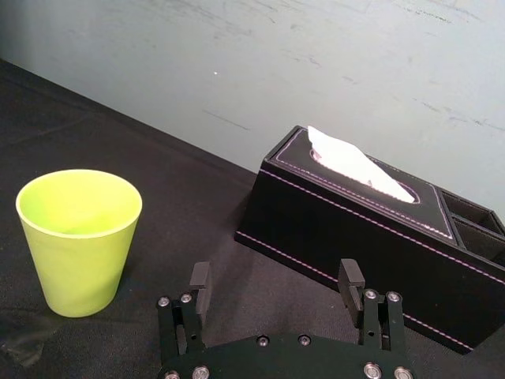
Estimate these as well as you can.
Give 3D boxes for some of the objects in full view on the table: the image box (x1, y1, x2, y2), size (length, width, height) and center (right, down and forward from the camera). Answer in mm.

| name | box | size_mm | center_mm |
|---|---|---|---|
| yellow-green plastic cup | [16, 170, 142, 317] | [61, 60, 83] | [-108, 40, 198] |

